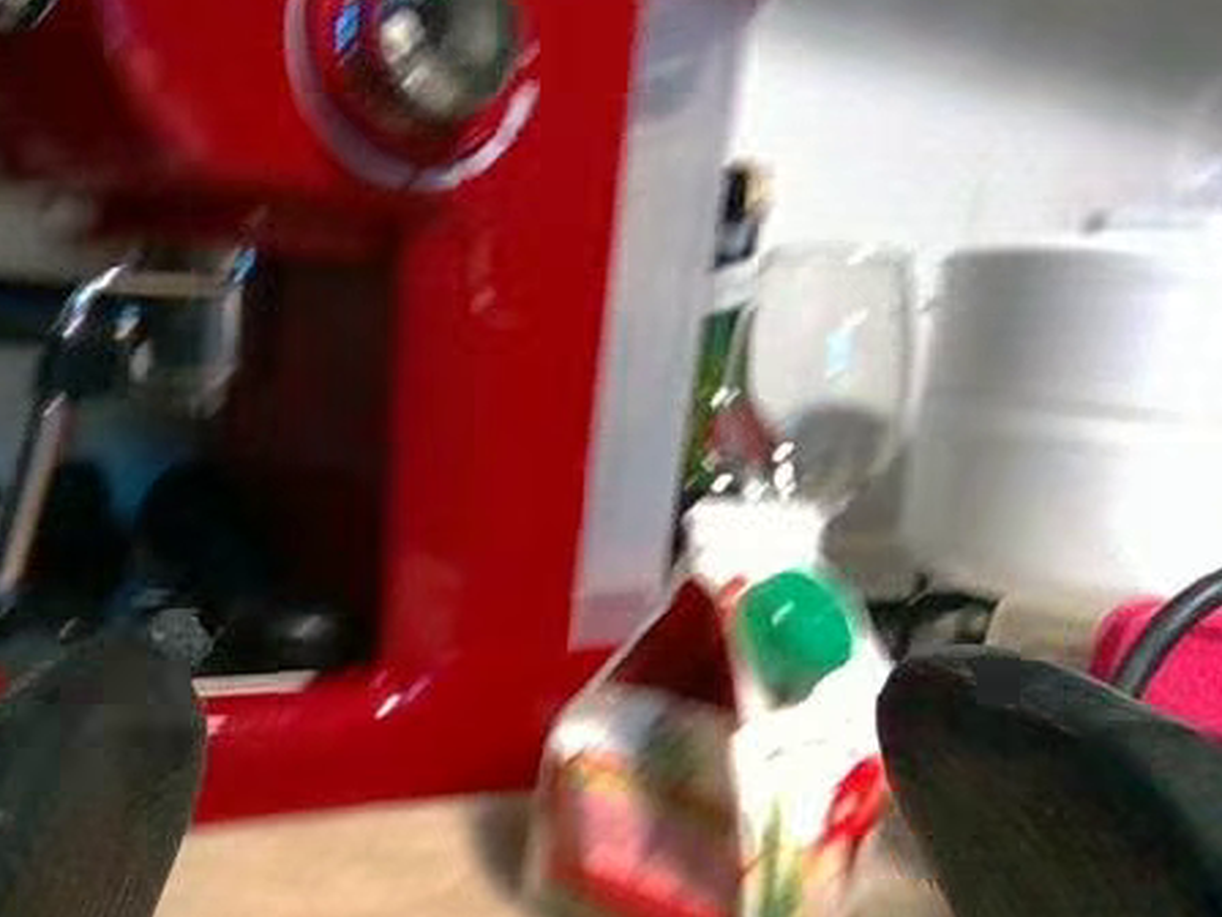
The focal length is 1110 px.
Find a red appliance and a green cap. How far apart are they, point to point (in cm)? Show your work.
Red appliance: pixel (473, 211), depth ≈ 32.2 cm
Green cap: pixel (795, 626), depth ≈ 26.3 cm
Gap in the image plane ≈ 14.0 cm
Depth gap = 32.2 − 26.3 = 5.9 cm
Straight-line distance = √(gap in the image plane² + depth gap²) = √(14.0² + 5.9²) = 15.2 cm
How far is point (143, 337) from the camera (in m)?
0.371
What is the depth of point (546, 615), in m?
0.364
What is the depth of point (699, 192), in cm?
36.4
